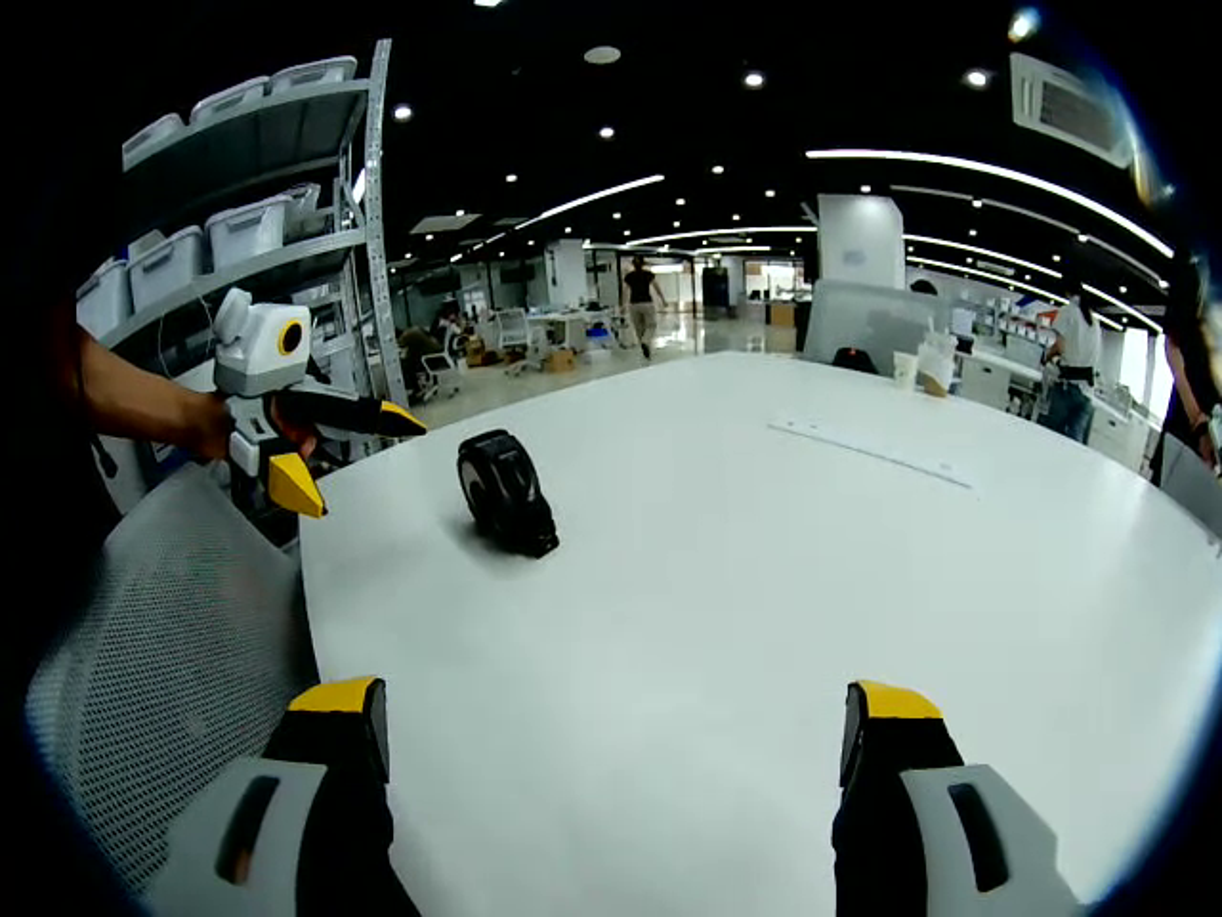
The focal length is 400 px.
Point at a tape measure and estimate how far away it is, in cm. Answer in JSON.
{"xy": [506, 490], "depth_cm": 29.5}
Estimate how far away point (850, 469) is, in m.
0.401
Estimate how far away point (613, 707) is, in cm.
18.2
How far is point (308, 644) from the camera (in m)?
0.247
